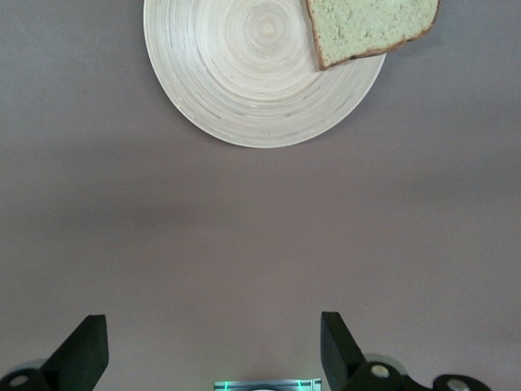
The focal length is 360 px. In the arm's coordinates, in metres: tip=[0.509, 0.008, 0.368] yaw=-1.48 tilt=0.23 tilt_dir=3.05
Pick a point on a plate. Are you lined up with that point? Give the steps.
Plate: at (230, 46)
Where the gripper would land: (241, 145)
Offset right in the image ≈ -0.011 m
Offset up in the image ≈ 0.134 m
Image right, in the arm's axes = (cos(yaw), sin(yaw)) = (cos(-1.48), sin(-1.48)) = (0.091, -0.996)
Image up, in the arm's axes = (-sin(yaw), cos(yaw)) = (0.996, 0.091)
Move = offset right × image right + offset up × image up = -0.011 × (0.091, -0.996) + 0.134 × (0.996, 0.091) = (0.132, 0.023) m
Target = tip + move = (0.509, 0.008) + (0.132, 0.023) = (0.641, 0.031) m
Distance to move = √(0.132² + 0.023²) = 0.134 m
Lined up (within 0.02 m)? 0.134 ≥ 0.02, so no
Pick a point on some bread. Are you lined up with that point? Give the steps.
Bread: at (371, 4)
Where the gripper would land: (241, 145)
Offset right in the image ≈ 0.157 m
Offset up in the image ≈ 0.174 m
Image right, in the arm's axes = (cos(yaw), sin(yaw)) = (cos(-1.48), sin(-1.48)) = (0.091, -0.996)
Image up, in the arm's axes = (-sin(yaw), cos(yaw)) = (0.996, 0.091)
Move = offset right × image right + offset up × image up = 0.157 × (0.091, -0.996) + 0.174 × (0.996, 0.091) = (0.188, -0.141) m
Target = tip + move = (0.509, 0.008) + (0.188, -0.141) = (0.697, -0.133) m
Distance to move = √(0.188² + (-0.141)²) = 0.235 m
Lined up (within 0.02 m)? 0.235 ≥ 0.02, so no
